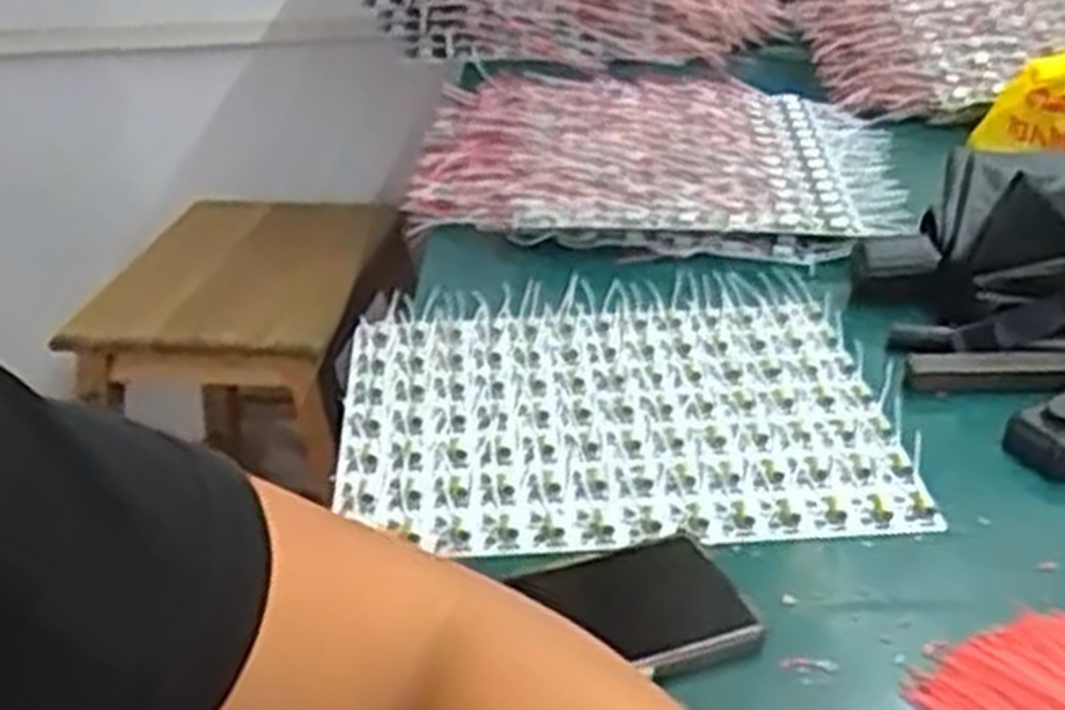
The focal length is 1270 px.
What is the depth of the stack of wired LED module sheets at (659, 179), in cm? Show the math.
Edges: (417, 161), (908, 192)
Real size ≈ 39.3 cm
Size in pixels = √((908 - 417)² + (192 - 161)²) = 492 px
Depth = focal length · real size / size in pixels = 1270 · 39.3 / 492 = 101.4 cm
